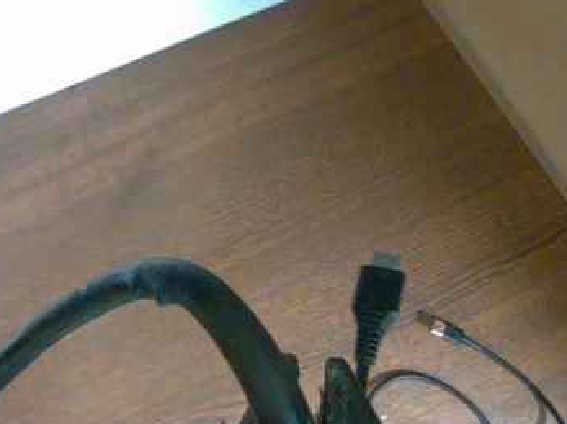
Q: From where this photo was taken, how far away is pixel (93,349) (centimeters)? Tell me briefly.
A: In camera coordinates, pixel (93,349) has a depth of 53.3 cm.
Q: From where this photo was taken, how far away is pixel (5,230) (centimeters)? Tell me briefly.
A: In camera coordinates, pixel (5,230) has a depth of 58.4 cm.
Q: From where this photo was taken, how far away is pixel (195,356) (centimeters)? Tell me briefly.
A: In camera coordinates, pixel (195,356) has a depth of 52.5 cm.
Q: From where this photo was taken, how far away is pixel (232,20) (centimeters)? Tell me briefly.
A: In camera coordinates, pixel (232,20) has a depth of 66.3 cm.
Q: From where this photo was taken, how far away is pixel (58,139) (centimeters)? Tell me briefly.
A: In camera coordinates, pixel (58,139) has a depth of 61.8 cm.
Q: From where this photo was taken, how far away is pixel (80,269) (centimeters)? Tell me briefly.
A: In camera coordinates, pixel (80,269) has a depth of 56.2 cm.
